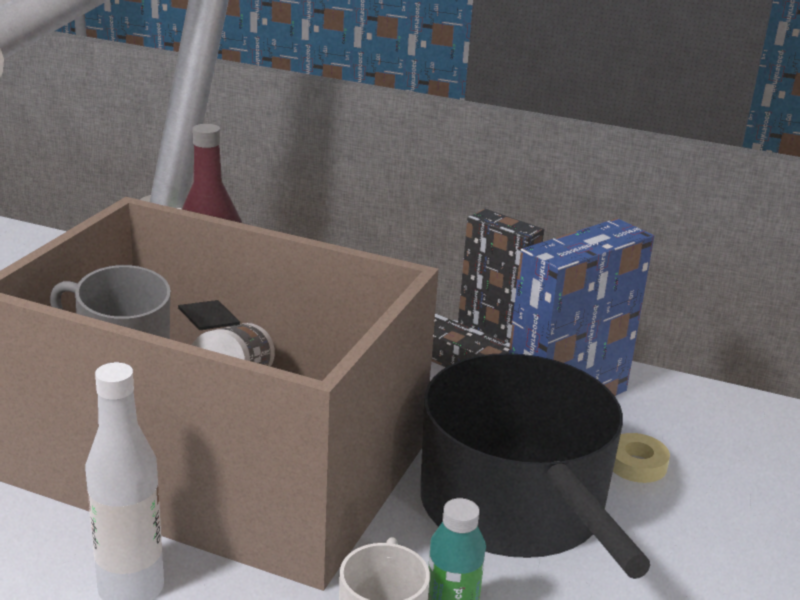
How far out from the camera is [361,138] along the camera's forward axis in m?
1.672

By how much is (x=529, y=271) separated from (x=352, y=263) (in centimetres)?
19.7

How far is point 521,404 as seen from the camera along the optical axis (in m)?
1.234

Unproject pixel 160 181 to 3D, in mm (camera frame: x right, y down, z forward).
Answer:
(-304, -150, 1412)

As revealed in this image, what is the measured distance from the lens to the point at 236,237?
47.70 inches

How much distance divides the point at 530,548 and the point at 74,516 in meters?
0.452

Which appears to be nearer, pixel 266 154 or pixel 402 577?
pixel 402 577

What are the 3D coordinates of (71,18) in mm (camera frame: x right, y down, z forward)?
(-353, -303, 1197)

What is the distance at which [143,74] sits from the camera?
176.1 cm

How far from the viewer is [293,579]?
1.044 meters

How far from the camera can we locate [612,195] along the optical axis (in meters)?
1.569

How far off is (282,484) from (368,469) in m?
0.110

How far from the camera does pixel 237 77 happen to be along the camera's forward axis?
170.2cm

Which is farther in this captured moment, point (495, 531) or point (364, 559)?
point (495, 531)

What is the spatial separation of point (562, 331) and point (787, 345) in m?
0.502

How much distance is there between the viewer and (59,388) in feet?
3.464

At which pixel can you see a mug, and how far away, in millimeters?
(384, 573), 979 millimeters

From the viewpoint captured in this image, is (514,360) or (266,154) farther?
(266,154)
